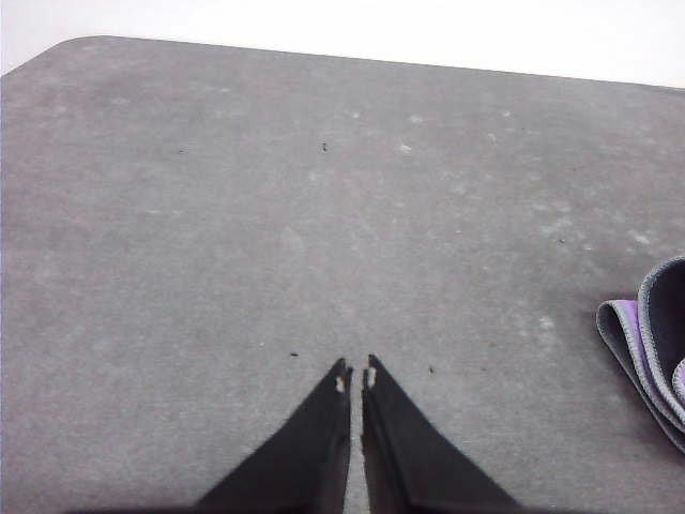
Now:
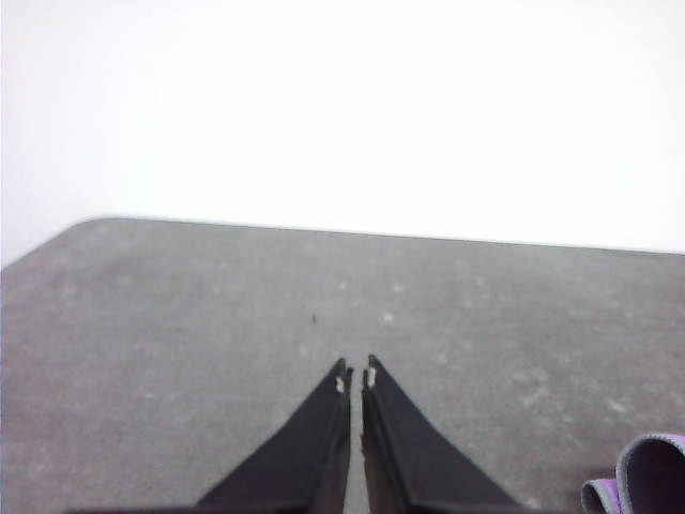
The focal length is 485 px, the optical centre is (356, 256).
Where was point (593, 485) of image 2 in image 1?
[612, 305]
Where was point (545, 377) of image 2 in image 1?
[568, 208]
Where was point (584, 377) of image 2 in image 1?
[610, 210]
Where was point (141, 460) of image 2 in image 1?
[150, 270]
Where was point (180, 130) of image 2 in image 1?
out of view
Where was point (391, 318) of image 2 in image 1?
[407, 148]
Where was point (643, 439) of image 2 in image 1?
[674, 260]
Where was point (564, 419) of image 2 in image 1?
[585, 247]
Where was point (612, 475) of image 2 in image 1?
[632, 298]
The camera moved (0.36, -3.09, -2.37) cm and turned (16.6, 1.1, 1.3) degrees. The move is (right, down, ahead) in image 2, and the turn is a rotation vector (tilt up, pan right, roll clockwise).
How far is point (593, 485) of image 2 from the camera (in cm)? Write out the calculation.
Same point in image 1: (612, 305)
Lens distortion: small
Corrected for the turn = (612, 305) rotated by (-16.6, -1.1, -1.3) degrees = (621, 448)
Disparity in y = 448 - 485 = -37 px
Pixels from centre = 448 - 256 = 192 px
Depth = (focal length · move down - pixels from centre · move ahead) / disparity = (485 · (-3.09) - 192 · (-2.37)) / (-37) = (-1498.65 - (-455.04)) / (-37) = -1043.61 / (-37) = 28.2 cm
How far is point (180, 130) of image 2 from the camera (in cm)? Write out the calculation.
Same point in image 1: out of view, so can't triangulate
Depth by eye ≈ 68.9 cm
